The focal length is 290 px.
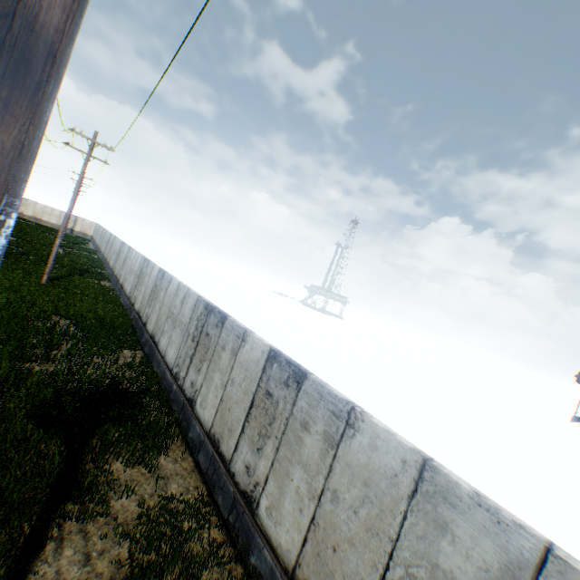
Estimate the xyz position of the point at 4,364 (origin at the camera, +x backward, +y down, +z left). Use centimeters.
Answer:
(-838, 216, 826)

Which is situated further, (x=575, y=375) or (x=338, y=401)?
(x=575, y=375)

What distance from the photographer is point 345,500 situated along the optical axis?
14.1 ft

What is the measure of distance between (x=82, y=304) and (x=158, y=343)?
24.0 feet

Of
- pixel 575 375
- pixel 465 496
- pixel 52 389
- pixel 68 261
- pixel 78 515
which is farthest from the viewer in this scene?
pixel 575 375

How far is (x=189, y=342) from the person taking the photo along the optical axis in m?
9.89

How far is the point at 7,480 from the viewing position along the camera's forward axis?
504 centimetres

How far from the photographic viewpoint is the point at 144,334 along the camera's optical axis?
548 inches

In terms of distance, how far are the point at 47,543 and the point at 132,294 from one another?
15.3 meters

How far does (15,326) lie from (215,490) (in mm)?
9699

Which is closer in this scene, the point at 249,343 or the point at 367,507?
the point at 367,507

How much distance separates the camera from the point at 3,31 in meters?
0.73

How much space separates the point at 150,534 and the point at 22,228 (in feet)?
152

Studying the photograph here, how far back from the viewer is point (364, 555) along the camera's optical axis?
389 cm

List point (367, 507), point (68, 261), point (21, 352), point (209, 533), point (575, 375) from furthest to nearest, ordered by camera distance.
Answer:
point (575, 375) > point (68, 261) > point (21, 352) > point (209, 533) > point (367, 507)

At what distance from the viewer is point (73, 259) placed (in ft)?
93.8

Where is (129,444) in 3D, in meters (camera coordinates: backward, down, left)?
(-7.19, 3.83, 3.99)

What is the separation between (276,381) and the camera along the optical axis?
6094 millimetres

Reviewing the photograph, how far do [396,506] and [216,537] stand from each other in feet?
13.6

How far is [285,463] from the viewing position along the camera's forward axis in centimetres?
532

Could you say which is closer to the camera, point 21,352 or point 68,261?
point 21,352

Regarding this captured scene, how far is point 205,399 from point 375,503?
17.9 ft

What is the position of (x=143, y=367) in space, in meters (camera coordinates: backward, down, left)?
(-12.01, 3.21, 6.06)
